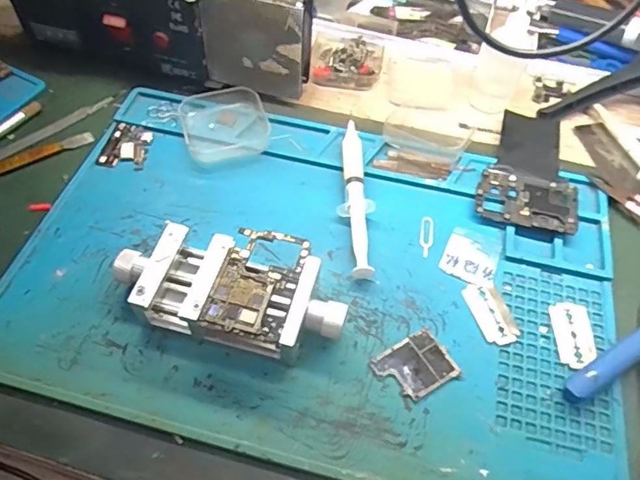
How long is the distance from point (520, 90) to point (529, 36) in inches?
2.31

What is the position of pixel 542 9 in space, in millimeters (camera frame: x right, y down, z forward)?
(208, -216, 480)

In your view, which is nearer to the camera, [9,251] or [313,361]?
[313,361]

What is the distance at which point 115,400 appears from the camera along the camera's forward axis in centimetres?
28.3

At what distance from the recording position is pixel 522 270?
1.111ft

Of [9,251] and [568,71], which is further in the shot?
[568,71]

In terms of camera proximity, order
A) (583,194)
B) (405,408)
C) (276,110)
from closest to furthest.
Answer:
(405,408), (583,194), (276,110)

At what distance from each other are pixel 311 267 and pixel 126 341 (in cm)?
11.7

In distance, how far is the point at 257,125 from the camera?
1.317ft

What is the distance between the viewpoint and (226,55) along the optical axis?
0.41 meters

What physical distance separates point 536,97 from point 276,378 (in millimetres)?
327

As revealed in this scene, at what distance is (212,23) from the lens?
1.244ft

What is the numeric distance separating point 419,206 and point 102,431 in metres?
0.24

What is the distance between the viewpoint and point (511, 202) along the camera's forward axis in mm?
363

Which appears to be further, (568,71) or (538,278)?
(568,71)

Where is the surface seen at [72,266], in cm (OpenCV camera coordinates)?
(-15.8, 1.7, 32.8)

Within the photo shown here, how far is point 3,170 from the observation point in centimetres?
37.3

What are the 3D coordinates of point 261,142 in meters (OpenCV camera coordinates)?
(-0.044, -0.073, 0.385)

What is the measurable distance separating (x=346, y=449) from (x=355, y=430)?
11 millimetres

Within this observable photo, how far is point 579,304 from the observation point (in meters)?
0.33

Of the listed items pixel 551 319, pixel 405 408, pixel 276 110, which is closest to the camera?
pixel 405 408

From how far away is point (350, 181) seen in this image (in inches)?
14.18

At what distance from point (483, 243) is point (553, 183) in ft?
0.26
